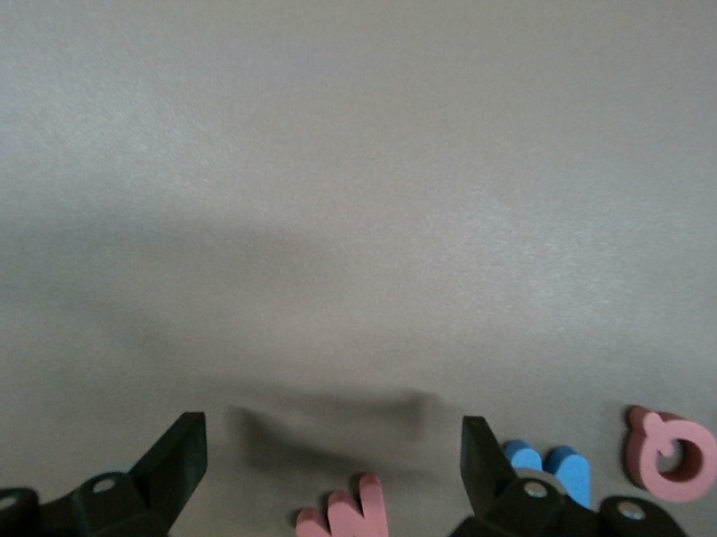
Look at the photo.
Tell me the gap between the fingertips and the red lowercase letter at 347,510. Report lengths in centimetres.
2.7 cm
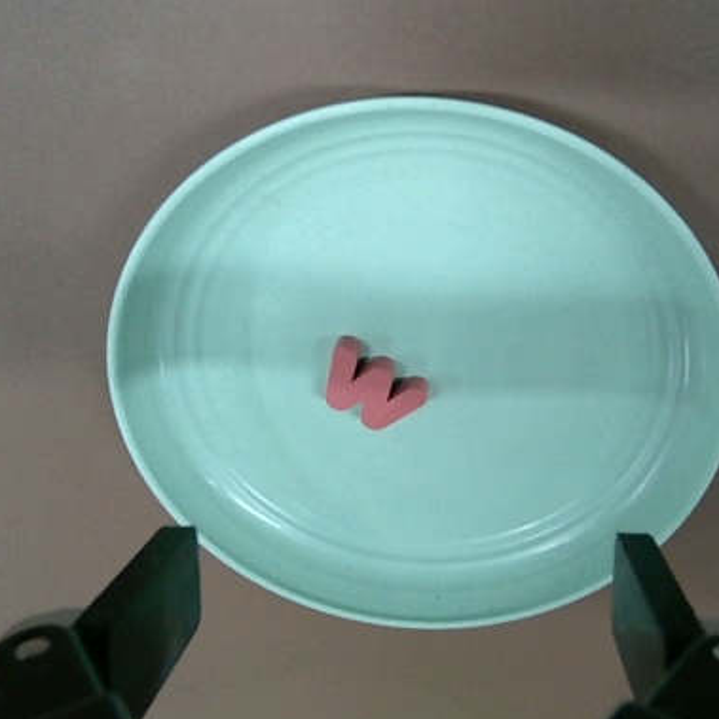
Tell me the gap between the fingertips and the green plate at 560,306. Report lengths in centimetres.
10.7 cm
